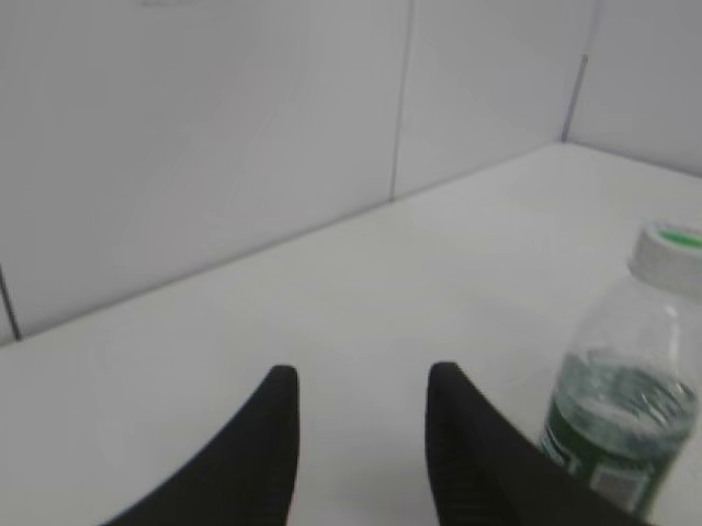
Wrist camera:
Find the bottle. Give the pixel, then the depth in mm. -> (620,421), 268mm
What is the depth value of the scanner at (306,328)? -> Not in frame.
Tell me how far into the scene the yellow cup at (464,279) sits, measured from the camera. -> No yellow cup in view.
